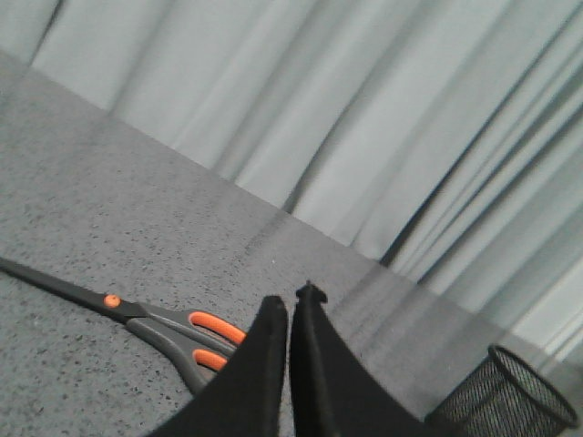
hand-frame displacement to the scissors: left by 6.3 cm / down by 13.2 cm / forward by 15.6 cm
